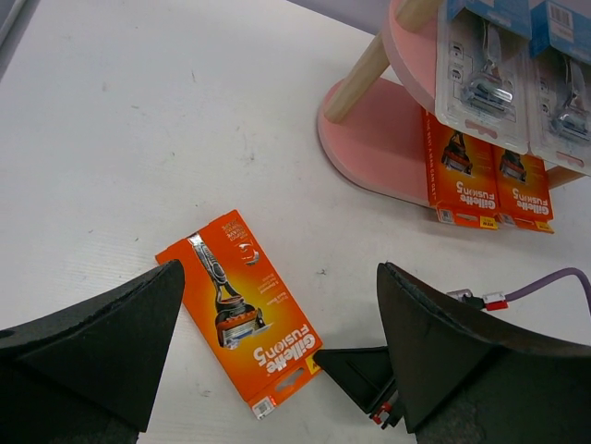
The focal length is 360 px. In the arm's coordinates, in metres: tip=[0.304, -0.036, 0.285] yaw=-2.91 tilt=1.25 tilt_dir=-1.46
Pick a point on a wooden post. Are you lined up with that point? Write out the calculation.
Wooden post: pixel (370, 67)
Where the gripper would land if it went straight down: (214, 319)
Offset right in the picture ≈ 0.130 m
Offset up in the picture ≈ 0.255 m
Picture right, in the arm's axes = (cos(yaw), sin(yaw)) = (cos(-2.91), sin(-2.91)) = (-0.973, -0.230)
Picture up, in the arm's axes = (-sin(yaw), cos(yaw)) = (0.230, -0.973)
Move = offset right × picture right + offset up × picture up = 0.130 × (-0.973, -0.230) + 0.255 × (0.230, -0.973) = (-0.068, -0.278) m
New position = tip + move = (0.304, -0.036) + (-0.068, -0.278) = (0.236, -0.314) m
Length of the move = √((-0.068)² + (-0.278)²) = 0.286 m
Lined up (within 0.02 m)? 0.286 ≥ 0.02, so no
